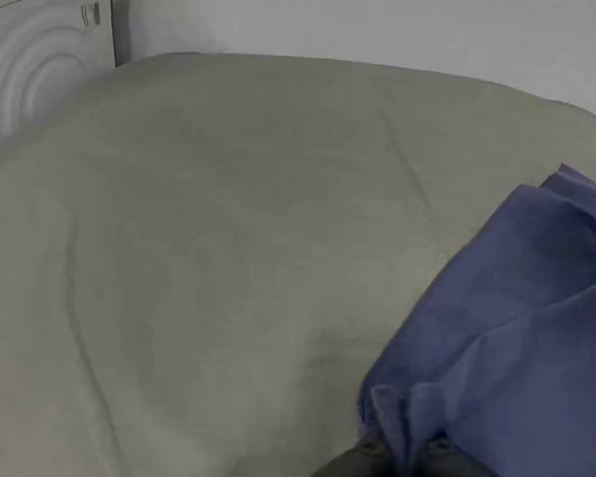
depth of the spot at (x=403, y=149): 32.6 centimeters
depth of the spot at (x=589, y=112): 67.6 centimeters
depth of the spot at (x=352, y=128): 37.1 centimeters
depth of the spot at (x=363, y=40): 85.2 centimeters
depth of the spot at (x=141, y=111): 48.0 centimeters
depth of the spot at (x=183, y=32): 100.5 centimeters
